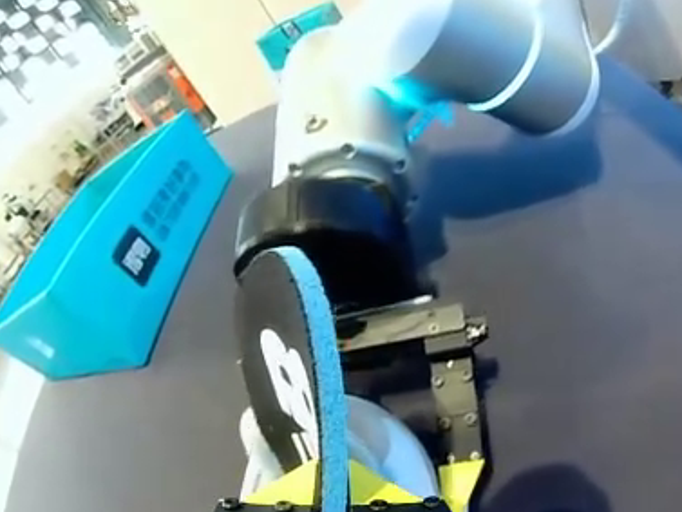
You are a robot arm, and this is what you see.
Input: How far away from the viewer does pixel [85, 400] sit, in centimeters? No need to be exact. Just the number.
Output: 38
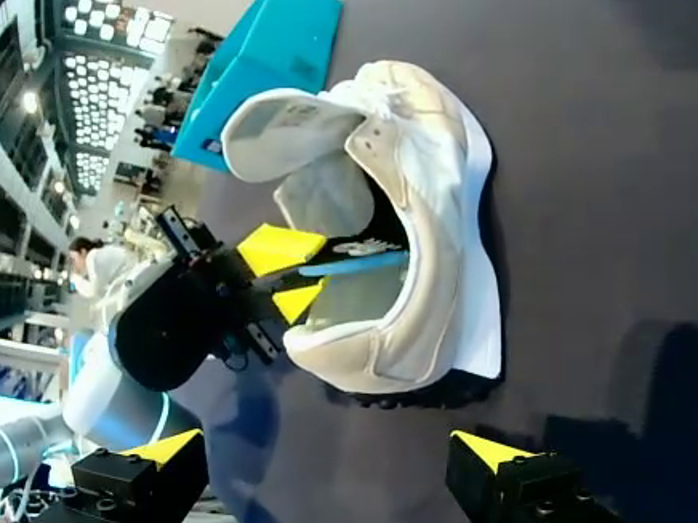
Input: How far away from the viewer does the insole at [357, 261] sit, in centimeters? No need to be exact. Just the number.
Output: 17
